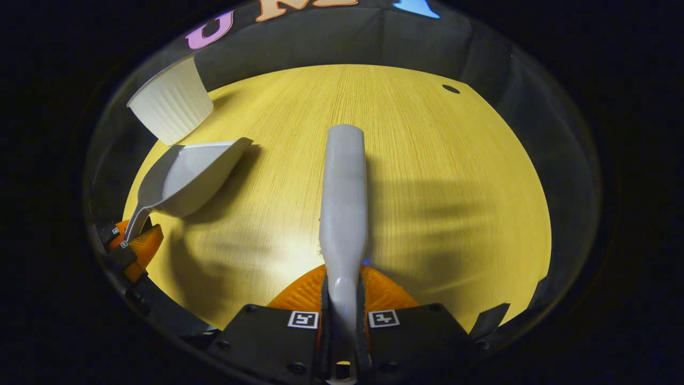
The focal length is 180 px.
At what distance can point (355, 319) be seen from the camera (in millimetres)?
92

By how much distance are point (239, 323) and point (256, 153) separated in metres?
0.243

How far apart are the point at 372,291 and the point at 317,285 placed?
0.122 feet

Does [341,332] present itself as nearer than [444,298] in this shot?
Yes

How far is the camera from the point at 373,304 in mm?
88

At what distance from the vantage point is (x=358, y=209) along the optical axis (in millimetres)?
116

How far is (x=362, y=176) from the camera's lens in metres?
0.126

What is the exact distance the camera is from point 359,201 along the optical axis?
118 millimetres

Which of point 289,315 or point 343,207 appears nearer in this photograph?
point 289,315

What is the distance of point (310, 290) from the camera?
102mm

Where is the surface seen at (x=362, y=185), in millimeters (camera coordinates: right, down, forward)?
(18, -19, 123)

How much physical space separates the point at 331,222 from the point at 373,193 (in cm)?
10.6

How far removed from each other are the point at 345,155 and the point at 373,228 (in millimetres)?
99

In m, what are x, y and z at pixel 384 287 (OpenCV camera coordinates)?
(0.031, 0.059, 0.104)

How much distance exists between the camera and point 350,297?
98mm

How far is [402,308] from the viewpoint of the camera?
8.2 centimetres

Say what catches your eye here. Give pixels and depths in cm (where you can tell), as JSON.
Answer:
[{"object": "desktop", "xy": [427, 176]}, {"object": "dustpan", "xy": [189, 176]}, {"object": "small grey broom", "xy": [344, 198], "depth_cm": 11.7}]

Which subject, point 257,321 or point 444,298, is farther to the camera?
point 444,298
